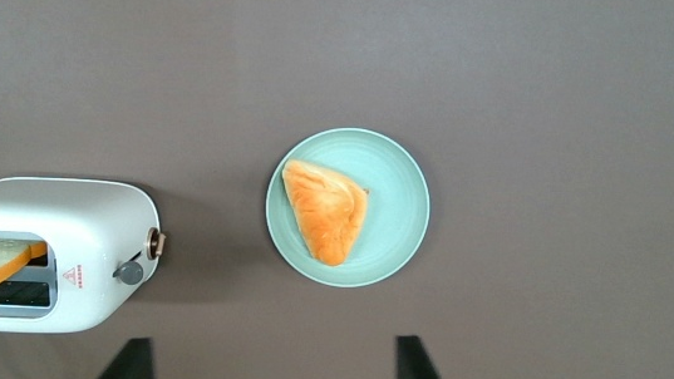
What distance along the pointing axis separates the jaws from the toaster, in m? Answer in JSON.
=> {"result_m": 0.313}
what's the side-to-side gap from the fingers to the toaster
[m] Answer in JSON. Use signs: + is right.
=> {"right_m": -0.198}
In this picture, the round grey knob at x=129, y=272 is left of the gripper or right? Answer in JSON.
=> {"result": "left"}
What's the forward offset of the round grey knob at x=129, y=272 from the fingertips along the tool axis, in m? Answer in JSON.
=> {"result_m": 0.319}
